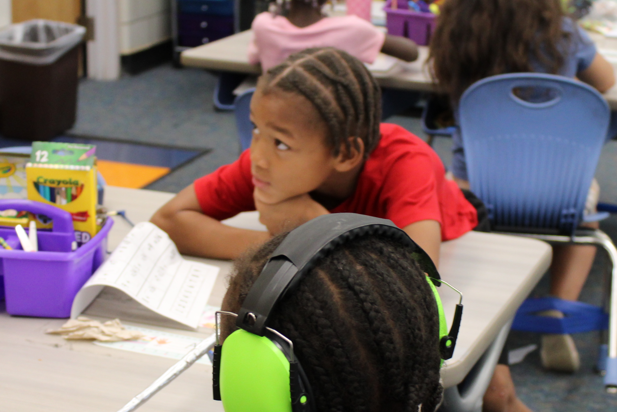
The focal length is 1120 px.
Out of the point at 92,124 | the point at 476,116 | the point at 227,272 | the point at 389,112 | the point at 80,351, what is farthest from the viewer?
the point at 92,124

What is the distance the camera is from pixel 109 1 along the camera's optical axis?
570cm

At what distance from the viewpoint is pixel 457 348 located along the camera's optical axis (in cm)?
142

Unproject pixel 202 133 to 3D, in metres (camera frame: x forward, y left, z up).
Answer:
(4.94, 0.47, 0.32)

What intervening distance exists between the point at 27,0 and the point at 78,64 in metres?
0.59

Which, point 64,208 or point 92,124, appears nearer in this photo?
point 64,208

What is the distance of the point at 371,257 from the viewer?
2.88 feet

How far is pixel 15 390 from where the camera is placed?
1338mm

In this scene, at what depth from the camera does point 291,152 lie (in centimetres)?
156

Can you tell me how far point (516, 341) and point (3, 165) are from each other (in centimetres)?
168

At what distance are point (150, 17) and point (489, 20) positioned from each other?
3.66 m

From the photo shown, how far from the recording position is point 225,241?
1.76m

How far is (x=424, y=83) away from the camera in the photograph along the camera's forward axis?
9.80 feet

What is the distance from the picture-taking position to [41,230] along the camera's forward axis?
163 centimetres

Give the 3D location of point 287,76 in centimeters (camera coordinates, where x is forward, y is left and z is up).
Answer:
(156, 3, 18)

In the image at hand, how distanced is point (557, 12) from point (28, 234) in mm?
1555

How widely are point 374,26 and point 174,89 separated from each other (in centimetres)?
248

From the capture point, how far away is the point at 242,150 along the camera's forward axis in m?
3.00

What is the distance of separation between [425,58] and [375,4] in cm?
77

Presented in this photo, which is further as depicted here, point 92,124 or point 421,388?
point 92,124

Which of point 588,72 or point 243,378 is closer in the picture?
point 243,378

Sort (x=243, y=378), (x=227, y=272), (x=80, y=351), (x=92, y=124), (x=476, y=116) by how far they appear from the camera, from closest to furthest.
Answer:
(x=243, y=378) → (x=80, y=351) → (x=227, y=272) → (x=476, y=116) → (x=92, y=124)

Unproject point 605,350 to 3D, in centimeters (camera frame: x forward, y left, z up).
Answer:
(280, -75, -37)
